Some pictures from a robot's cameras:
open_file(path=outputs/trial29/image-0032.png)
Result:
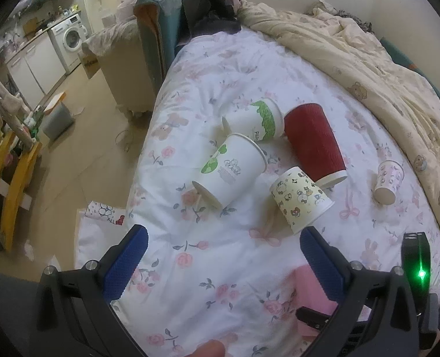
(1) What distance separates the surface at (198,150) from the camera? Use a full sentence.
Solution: The distance between the lens and the surface at (198,150) is 26.6 cm.
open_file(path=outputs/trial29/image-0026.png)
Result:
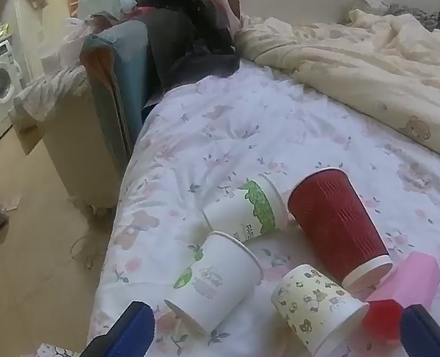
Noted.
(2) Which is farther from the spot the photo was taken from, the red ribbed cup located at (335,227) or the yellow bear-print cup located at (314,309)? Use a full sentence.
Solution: Between the red ribbed cup located at (335,227) and the yellow bear-print cup located at (314,309), the greater distance from the camera belongs to the red ribbed cup.
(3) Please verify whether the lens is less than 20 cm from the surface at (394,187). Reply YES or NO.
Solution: NO
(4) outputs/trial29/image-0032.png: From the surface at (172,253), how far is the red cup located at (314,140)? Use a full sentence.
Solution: The direct distance between the surface at (172,253) and the red cup located at (314,140) works out to 25.0 cm.
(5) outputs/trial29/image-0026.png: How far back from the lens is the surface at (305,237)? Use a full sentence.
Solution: The distance from the camera to the surface at (305,237) comes out to 33.4 cm.
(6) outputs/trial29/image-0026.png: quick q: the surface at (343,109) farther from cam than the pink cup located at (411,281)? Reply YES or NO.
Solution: YES
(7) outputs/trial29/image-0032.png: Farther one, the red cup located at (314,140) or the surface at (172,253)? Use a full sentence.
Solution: Between the red cup located at (314,140) and the surface at (172,253), the object deeper in the scene is the red cup located at (314,140).
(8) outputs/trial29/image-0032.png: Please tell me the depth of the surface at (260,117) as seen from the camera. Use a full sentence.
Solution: The surface at (260,117) lies at roughly 24.6 cm from the camera.
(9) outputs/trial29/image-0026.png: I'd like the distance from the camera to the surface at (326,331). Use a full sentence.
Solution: The distance from the camera to the surface at (326,331) is 18.7 cm.
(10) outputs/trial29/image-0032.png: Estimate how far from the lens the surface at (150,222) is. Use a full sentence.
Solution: As far as I can tell, the surface at (150,222) is 21.1 cm from the camera.
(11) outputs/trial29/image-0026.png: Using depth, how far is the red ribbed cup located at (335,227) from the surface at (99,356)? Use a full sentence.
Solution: The distance of the red ribbed cup located at (335,227) from the surface at (99,356) is about 25.9 cm.
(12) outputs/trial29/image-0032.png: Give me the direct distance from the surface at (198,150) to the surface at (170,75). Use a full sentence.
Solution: The straight-line distance between the surface at (198,150) and the surface at (170,75) is 24.7 cm.
